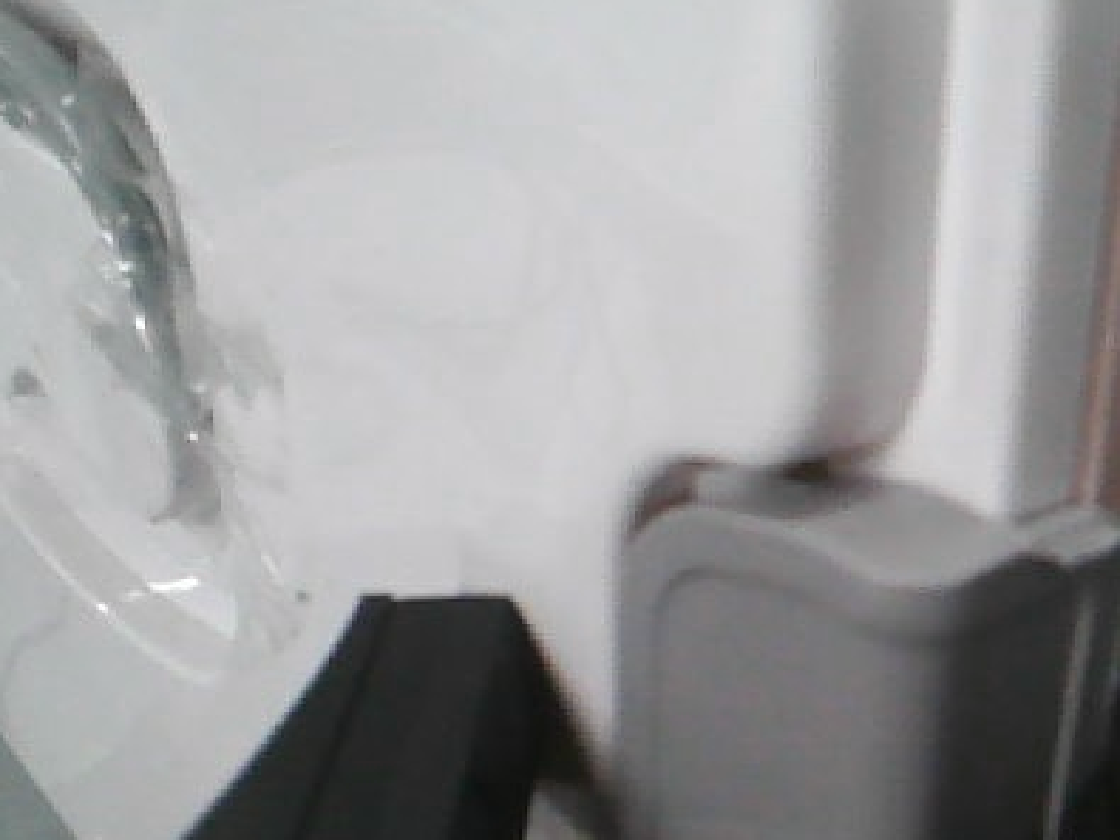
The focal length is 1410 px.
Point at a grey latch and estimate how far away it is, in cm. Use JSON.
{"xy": [869, 671], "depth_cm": 8.0}
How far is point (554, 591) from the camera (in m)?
0.107
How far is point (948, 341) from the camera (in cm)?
8.5
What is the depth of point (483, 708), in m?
0.094
